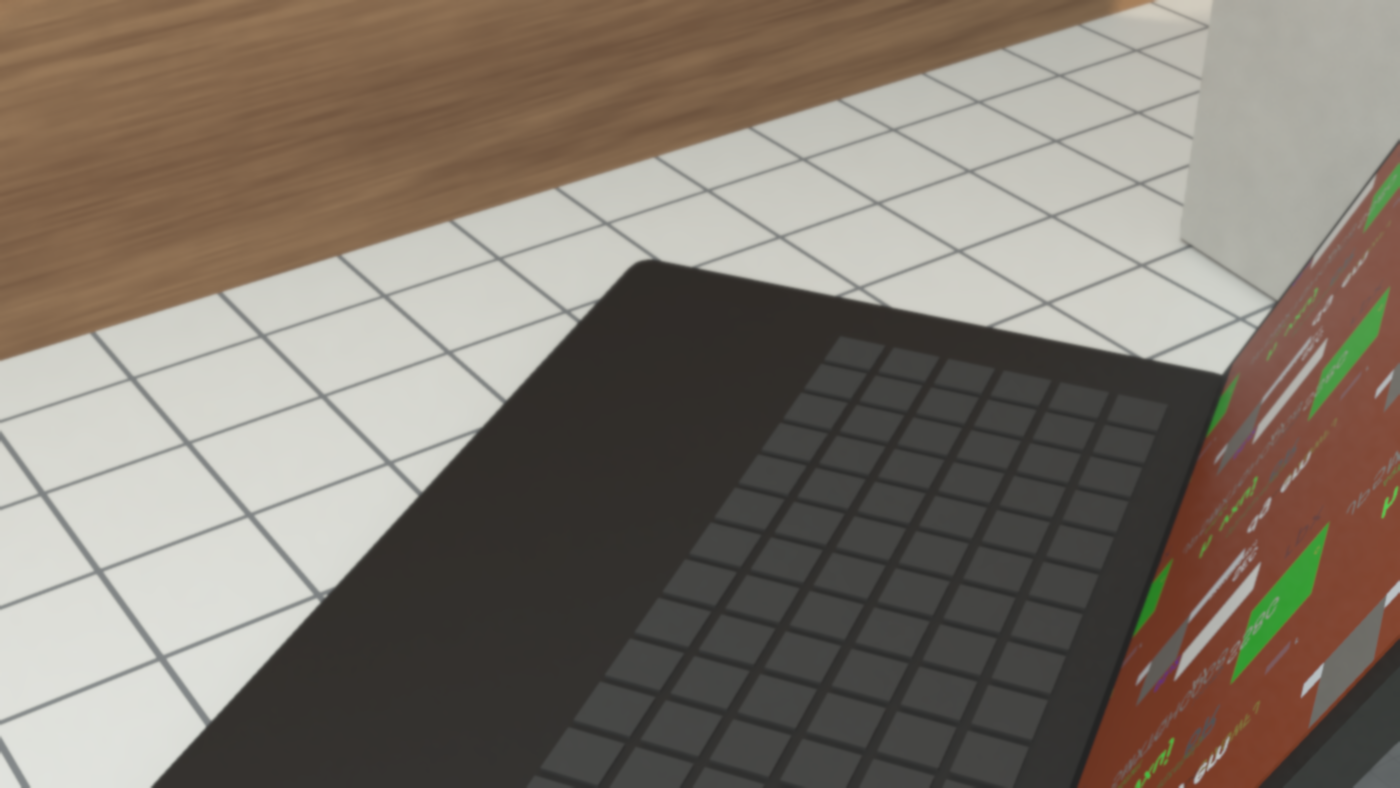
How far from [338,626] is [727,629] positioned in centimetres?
10.7

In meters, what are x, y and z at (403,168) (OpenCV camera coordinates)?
(-0.112, -0.086, 0.748)

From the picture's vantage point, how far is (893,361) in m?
0.654

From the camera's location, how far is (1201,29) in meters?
0.929

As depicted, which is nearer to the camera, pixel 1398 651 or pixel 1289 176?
pixel 1398 651

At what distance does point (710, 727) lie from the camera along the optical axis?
506 millimetres

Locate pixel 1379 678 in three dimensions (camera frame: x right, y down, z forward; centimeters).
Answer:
(10.5, 4.4, 30.5)

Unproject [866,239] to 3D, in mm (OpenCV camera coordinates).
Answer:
(64, -59, 757)

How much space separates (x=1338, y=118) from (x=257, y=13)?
1.215 feet

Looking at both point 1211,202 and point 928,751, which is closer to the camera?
point 928,751

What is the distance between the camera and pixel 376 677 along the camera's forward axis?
0.524 meters

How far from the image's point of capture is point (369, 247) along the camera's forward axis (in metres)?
0.754

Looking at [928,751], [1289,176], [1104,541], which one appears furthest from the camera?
[1289,176]

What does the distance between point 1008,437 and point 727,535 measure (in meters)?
0.102

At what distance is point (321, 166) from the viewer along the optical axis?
72.6 centimetres

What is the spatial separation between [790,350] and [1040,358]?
83 millimetres

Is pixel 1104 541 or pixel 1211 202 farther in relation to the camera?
pixel 1211 202

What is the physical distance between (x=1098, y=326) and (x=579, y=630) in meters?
0.254

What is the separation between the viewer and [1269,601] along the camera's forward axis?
1.314 ft

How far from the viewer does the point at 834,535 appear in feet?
1.887

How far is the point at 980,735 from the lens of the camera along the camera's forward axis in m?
0.502

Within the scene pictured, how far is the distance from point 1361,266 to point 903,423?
0.157m

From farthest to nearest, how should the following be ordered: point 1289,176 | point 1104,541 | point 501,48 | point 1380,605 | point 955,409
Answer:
1. point 501,48
2. point 1289,176
3. point 955,409
4. point 1104,541
5. point 1380,605
